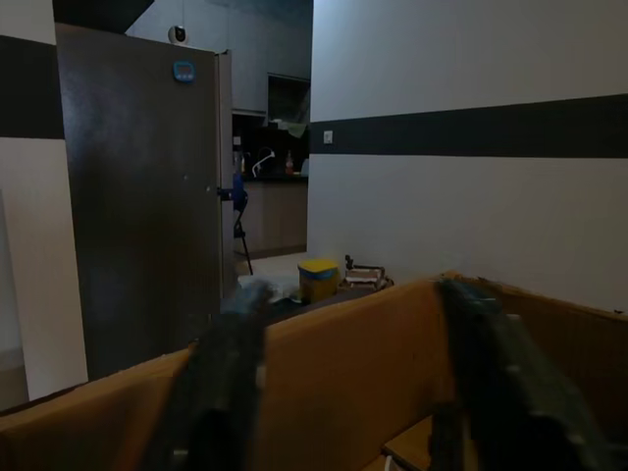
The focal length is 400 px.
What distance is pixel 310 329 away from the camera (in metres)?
0.335

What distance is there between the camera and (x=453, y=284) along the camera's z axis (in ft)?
0.338

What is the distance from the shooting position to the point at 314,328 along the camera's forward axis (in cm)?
33.8

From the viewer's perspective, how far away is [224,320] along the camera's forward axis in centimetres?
8.6

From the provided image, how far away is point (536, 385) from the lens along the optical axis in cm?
6.8

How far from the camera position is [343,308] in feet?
1.204
